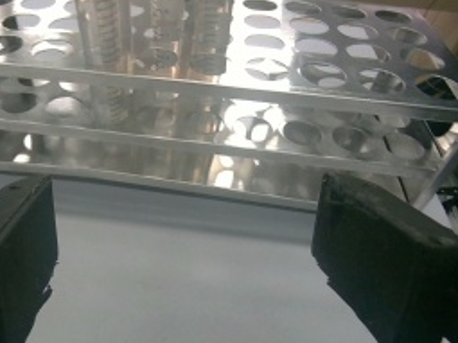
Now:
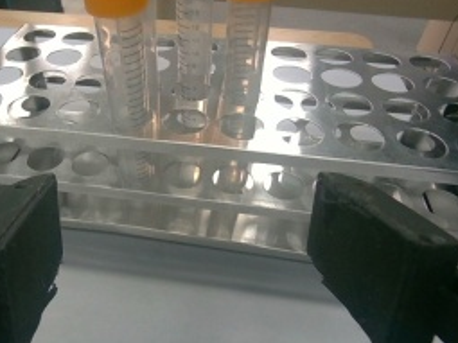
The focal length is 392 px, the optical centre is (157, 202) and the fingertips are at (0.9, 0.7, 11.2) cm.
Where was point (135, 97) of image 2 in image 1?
[108, 38]
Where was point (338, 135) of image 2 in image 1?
[304, 72]
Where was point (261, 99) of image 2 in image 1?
[231, 42]
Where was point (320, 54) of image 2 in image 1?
[290, 6]
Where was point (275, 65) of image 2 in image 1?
[246, 14]
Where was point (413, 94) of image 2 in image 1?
[376, 40]
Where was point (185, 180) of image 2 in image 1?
[160, 119]
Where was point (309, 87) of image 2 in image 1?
[278, 32]
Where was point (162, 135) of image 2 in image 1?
[137, 71]
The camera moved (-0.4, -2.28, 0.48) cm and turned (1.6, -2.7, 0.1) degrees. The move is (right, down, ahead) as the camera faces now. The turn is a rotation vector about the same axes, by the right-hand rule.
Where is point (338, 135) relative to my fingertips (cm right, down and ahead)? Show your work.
Same point in image 1: (304, 72)
Lens distortion: small
Without the rotation = (304, 72) rotated by (-1.6, 2.7, -0.1) degrees = (324, 81)
Shift in y = 81 - 135 = -54 px
Pixels from centre = 81 - 202 = -121 px
Depth = (focal length · move down - pixels from centre · move ahead) / shift = (392 · (-2.28) - (-121) · 0.48) / (-54) = (-893.76 - (-58.08)) / (-54) = -835.68 / (-54) = 15.5 cm
Right of the camera = (x - centre x) · depth / focal length = (338 - 157) · 15.5 / 392 = 7.2 cm
Down from the camera = (y - centre y) · depth / focal length = (135 - 202) · 15.5 / 392 = -2.6 cm
From the fingertips = (right, down, depth) - fingertips = (7.2, -2.6, 15.5) - (0.9, 0.7, 11.2) = (6.3, -3.3, 4.3) cm
Is that point where the fingertips would close? no
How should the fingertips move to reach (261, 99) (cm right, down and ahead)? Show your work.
Same point in image 1: (231, 42)
Lens distortion: small
Without the rotation = (231, 42) rotated by (-1.6, 2.7, -0.1) degrees = (249, 53)
Shift in y = 53 - 99 = -46 px
Pixels from centre = 53 - 202 = -149 px
Depth = (focal length · move down - pixels from centre · move ahead) / shift = (392 · (-2.28) - (-149) · 0.48) / (-46) = (-893.76 - (-71.52)) / (-46) = -822.24 / (-46) = 17.9 cm
Right of the camera = (x - centre x) · depth / focal length = (261 - 157) · 17.9 / 392 = 4.7 cm
Down from the camera = (y - centre y) · depth / focal length = (99 - 202) · 17.9 / 392 = -4.7 cm
From the fingertips = (right, down, depth) - fingertips = (4.7, -4.7, 17.9) - (0.9, 0.7, 11.2) = (3.8, -5.4, 6.7) cm
Is that point where the fingertips would close? no
